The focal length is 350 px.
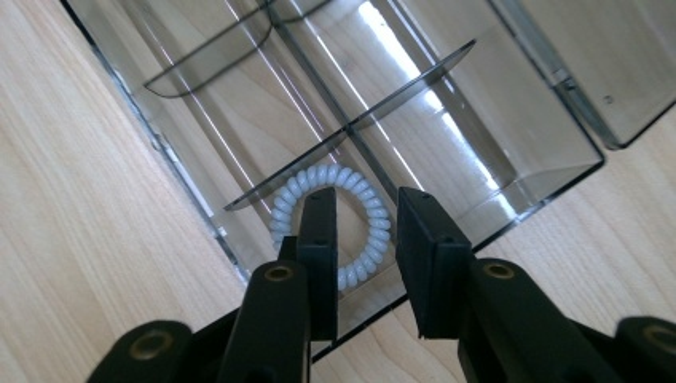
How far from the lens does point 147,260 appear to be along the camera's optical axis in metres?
0.160

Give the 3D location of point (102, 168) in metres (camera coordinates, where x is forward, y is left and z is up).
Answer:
(0.162, 0.110, 0.011)

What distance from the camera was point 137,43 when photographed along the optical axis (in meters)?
0.162

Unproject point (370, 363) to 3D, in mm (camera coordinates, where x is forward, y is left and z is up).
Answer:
(158, -15, -78)

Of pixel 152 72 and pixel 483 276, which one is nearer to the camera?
pixel 483 276

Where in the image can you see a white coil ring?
[362, 198]

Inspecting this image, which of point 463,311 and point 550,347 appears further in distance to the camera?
point 463,311

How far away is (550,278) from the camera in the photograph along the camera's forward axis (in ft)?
0.518

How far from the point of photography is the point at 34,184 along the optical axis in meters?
0.162

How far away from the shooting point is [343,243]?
0.521ft

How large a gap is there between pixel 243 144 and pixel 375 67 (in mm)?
71

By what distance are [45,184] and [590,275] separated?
0.844 ft

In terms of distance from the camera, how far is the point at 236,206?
14.7 centimetres

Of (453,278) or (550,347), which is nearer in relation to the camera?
(550,347)

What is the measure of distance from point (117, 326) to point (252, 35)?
0.481ft

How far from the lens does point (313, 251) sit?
0.073m

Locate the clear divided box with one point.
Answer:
(510, 136)

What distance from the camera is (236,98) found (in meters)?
0.161

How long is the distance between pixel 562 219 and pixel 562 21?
9.2 cm
